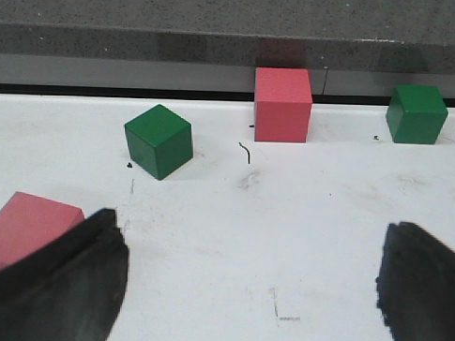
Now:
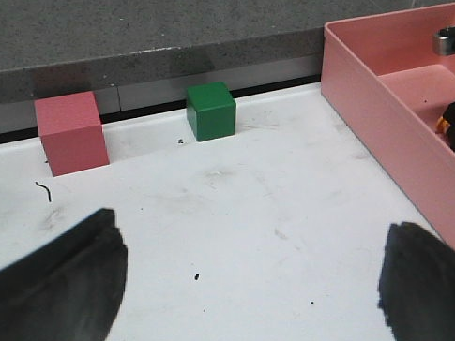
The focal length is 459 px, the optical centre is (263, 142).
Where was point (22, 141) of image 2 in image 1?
[232, 103]
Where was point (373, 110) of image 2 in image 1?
out of view
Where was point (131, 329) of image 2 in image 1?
[308, 308]
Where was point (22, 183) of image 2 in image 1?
[229, 140]
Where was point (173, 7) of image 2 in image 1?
[399, 0]
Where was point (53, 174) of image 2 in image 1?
[255, 139]
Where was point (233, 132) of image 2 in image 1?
[433, 142]
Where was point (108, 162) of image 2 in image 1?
[304, 141]
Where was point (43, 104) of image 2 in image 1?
[263, 72]
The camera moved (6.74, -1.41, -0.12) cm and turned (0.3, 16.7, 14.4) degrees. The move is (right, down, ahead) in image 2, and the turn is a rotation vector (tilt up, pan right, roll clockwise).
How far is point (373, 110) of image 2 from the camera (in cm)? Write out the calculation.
In image 1: out of view, so can't triangulate
Depth by eye ≈ 52.3 cm
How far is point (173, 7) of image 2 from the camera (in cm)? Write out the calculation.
In image 1: (399, 0)
Lens distortion: small
Corrected for the turn = (399, 0) rotated by (-0.3, -16.7, -14.4) degrees = (225, -5)
Parallax in x = 225 - 173 = 52 px
Pixels from centre = 225 - 263 = -38 px
Depth = (focal length · move right - pixels from centre · move ahead) / parallax = (459 · 6.74 - (-38) · (-0.12)) / 52 = (3093.66 - 4.56) / 52 = 3089.1 / 52 = 59.4 cm
